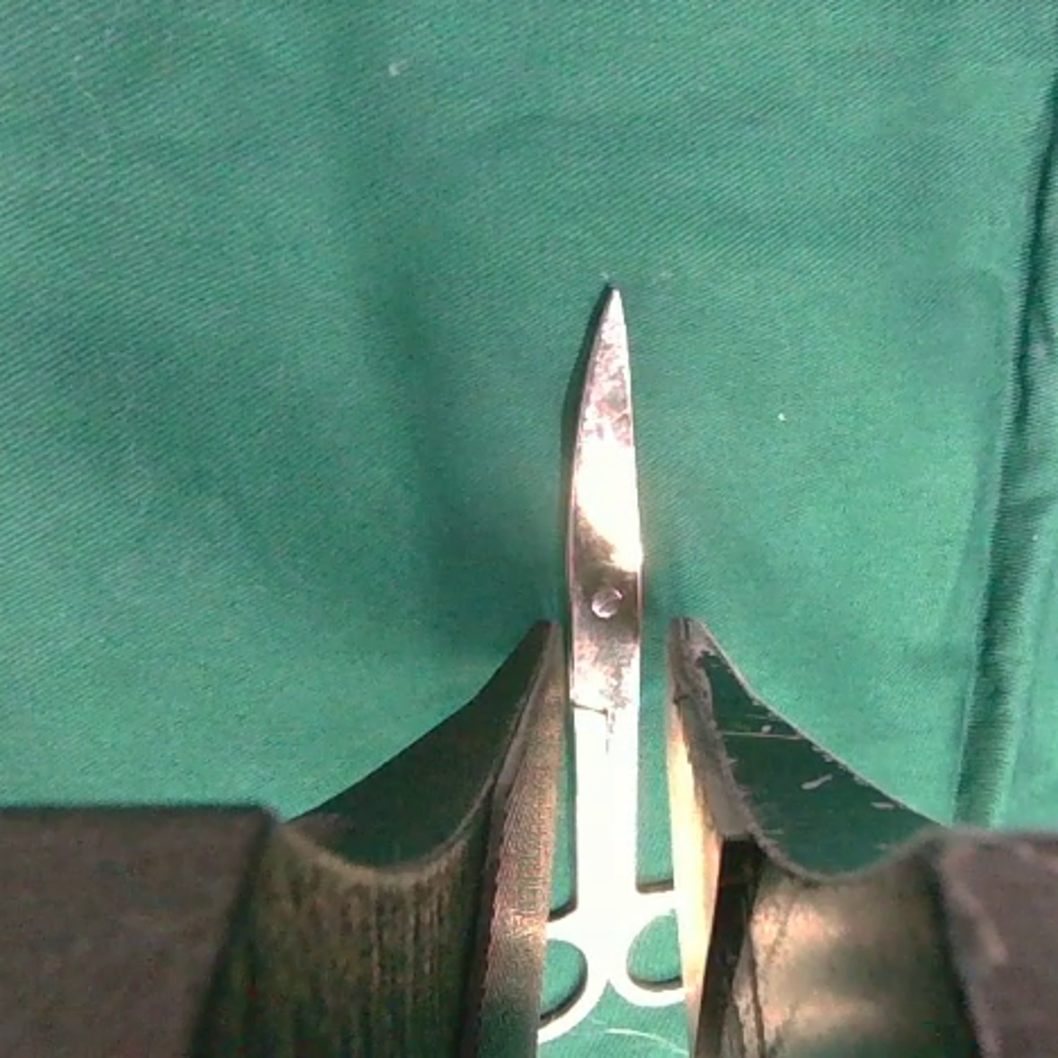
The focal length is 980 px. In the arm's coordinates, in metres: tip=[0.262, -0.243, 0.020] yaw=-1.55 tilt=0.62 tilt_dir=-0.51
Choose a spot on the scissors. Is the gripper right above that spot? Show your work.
Scissors: pixel (613, 909)
Going straight down, the gripper lands at: (607, 635)
Offset right in the image ~ 0.003 m
Offset up in the image ~ -0.057 m
Image right, in the arm's axes = (cos(yaw), sin(yaw)) = (cos(-1.55), sin(-1.55)) = (0.021, -1.000)
Image up, in the arm's axes = (-sin(yaw), cos(yaw)) = (1.000, 0.021)
Move = offset right * image right + offset up * image up = 0.003 * (0.021, -1.000) + (-0.057) * (1.000, 0.021) = (-0.057, -0.004) m
Goal = tip + move = (0.262, -0.243) + (-0.057, -0.004) = (0.205, -0.247) m
Length of the move = sqrt((-0.057)**2 + (-0.004)**2) = 0.057 m
Lined up (within 0.02 m)? 0.057 >= 0.02, so no
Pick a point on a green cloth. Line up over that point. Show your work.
Green cloth: pixel (134, 254)
Going straight down, the gripper lands at: (607, 635)
Offset right in the image ~ -0.058 m
Offset up in the image ~ 0.059 m
Image right, in the arm's axes = (cos(yaw), sin(yaw)) = (cos(-1.55), sin(-1.55)) = (0.021, -1.000)
Image up, in the arm's axes = (-sin(yaw), cos(yaw)) = (1.000, 0.021)
Move = offset right * image right + offset up * image up = -0.058 * (0.021, -1.000) + 0.059 * (1.000, 0.021) = (0.058, 0.059) m
Goal = tip + move = (0.262, -0.243) + (0.058, 0.059) = (0.320, -0.184) m
Length of the move = sqrt(0.058**2 + 0.059**2) = 0.083 m
Lined up already (within 0.02 m)? 0.083 >= 0.02, so no
